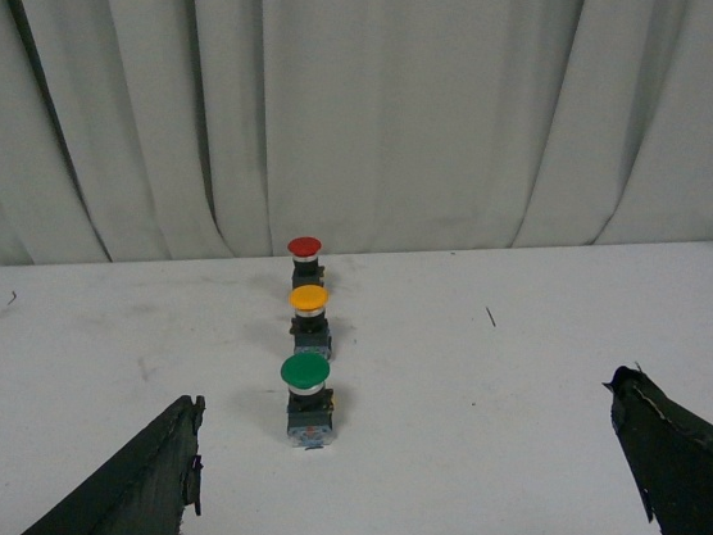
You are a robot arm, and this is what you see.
Operator: Please report the distance between the lens and point (19, 352). (Unit: centimetres) Just the number.
Robot: 53.2
Operator: From the viewpoint of this shot, is point (676, 128) under 100 cm away?
Robot: yes
Operator: Could you tell me how far apart point (463, 421) and point (110, 182) really are, in centimetres? Just the number.
Robot: 49.6
Operator: Which one is closer up, point (110, 182) or point (463, 421)?
Robot: point (463, 421)
Operator: the depth at point (394, 227), in centimetres? Just the number.
Robot: 68.5
Operator: distance from camera to point (369, 227), in centimetres? Just the number.
Robot: 68.3
Operator: what is distance of point (207, 231) to the camera
(Unit: centimetres) Just the number.
Robot: 67.0
Operator: What's the length of the vector from point (207, 231) to point (19, 352), in centimetres? Just the number.
Robot: 25.5
